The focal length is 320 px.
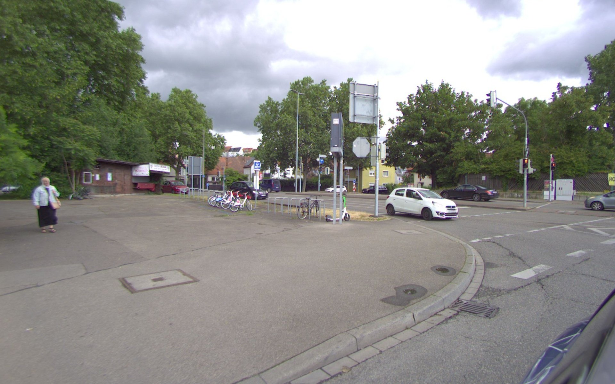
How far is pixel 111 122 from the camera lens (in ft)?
101

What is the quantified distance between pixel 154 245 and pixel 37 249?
2306 mm

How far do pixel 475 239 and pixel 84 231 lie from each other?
11.6 metres

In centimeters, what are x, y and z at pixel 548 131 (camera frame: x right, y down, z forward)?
(2445, -549, 3172)

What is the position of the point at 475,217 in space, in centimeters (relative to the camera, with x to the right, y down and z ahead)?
(846, 136, 1562)

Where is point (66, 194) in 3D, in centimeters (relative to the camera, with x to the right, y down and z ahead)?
(-1587, 40, 2133)

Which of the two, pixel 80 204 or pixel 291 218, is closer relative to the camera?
pixel 291 218

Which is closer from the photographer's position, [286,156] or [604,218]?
[604,218]

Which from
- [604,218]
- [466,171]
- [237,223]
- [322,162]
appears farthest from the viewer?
[322,162]

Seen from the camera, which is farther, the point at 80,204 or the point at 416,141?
the point at 416,141

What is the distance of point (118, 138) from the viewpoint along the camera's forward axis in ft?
103

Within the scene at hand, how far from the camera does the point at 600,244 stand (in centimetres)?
855

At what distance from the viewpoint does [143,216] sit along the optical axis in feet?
46.5

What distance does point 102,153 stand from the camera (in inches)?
1054

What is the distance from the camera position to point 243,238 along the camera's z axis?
8841mm

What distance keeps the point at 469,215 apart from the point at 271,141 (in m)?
45.2

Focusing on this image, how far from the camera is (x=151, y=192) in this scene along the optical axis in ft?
103

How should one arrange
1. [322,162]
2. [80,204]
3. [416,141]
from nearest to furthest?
[80,204], [416,141], [322,162]

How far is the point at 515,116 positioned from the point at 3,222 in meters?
51.4

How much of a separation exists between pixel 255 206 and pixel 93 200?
1088cm

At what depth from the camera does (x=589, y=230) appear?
11343mm

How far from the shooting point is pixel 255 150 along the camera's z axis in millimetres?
60079

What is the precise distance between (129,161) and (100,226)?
22912 mm
